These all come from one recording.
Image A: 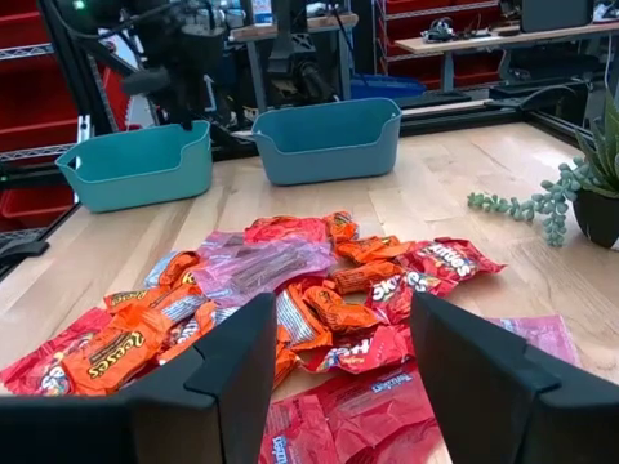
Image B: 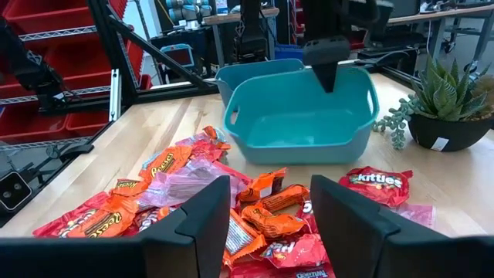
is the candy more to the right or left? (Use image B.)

right

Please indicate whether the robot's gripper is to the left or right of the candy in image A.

right

